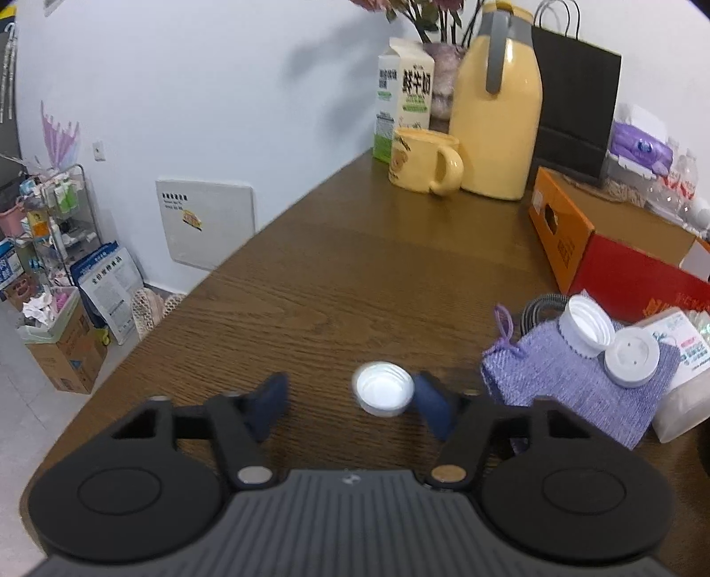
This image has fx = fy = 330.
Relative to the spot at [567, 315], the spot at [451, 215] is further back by 0.210 m.
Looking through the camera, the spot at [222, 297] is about 0.230 m away.
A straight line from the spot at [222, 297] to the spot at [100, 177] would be 1.380 m long.
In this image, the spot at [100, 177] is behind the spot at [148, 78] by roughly 0.305 m.
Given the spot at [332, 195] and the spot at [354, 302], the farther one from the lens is the spot at [332, 195].
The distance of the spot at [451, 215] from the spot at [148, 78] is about 1.051 m.
